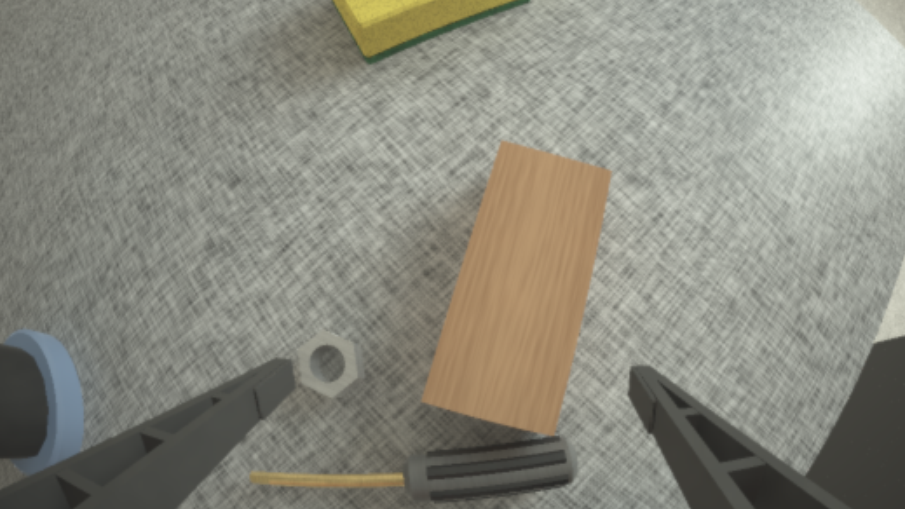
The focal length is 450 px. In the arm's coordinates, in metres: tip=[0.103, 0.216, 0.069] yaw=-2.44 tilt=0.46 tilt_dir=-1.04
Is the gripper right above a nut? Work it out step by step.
Nut: pixel (314, 359)
Where the gripper would land: (461, 384)
Offset right in the picture ≈ -0.066 m
Offset up in the picture ≈ 0.007 m
Picture right, in the arm's axes = (cos(yaw), sin(yaw)) = (cos(-2.44), sin(-2.44)) = (-0.764, -0.645)
Picture up, in the arm's axes = (-sin(yaw), cos(yaw)) = (0.645, -0.764)
Move = offset right × picture right + offset up × picture up = -0.066 × (-0.764, -0.645) + 0.007 × (0.645, -0.764) = (0.055, 0.037) m
Target = tip + move = (0.103, 0.216) + (0.055, 0.037) = (0.158, 0.253) m
Length of the move = √(0.055² + 0.037²) = 0.066 m
Lined up (within 0.02 m)? 0.066 ≥ 0.02, so no
